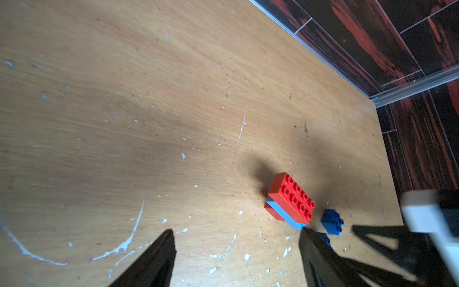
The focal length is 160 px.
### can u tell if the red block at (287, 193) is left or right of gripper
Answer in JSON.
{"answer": "right"}

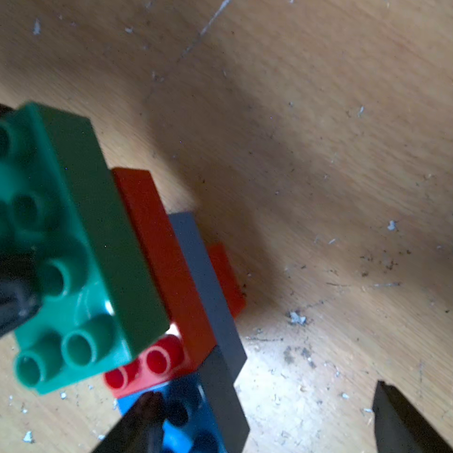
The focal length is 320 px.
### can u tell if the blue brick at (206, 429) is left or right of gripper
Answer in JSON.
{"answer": "left"}

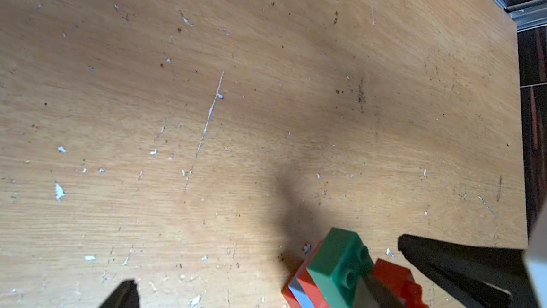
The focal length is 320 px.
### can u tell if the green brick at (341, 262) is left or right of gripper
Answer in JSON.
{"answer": "right"}

